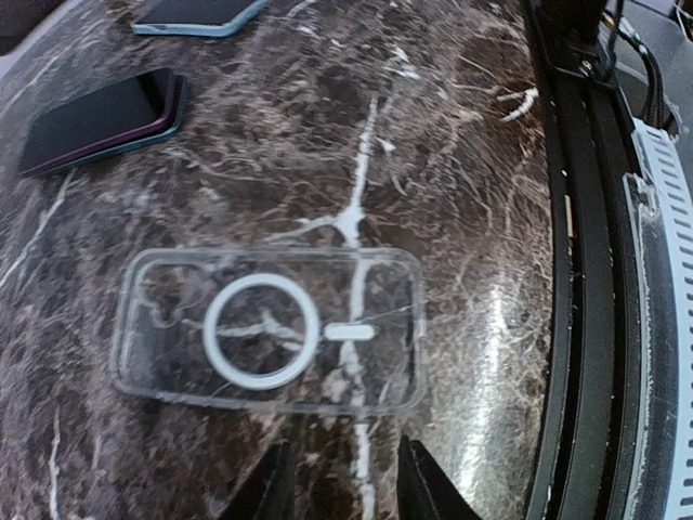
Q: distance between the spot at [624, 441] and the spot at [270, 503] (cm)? approx. 17.2 cm
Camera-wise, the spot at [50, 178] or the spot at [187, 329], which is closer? the spot at [187, 329]
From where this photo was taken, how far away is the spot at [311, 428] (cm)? approx. 15.0 cm
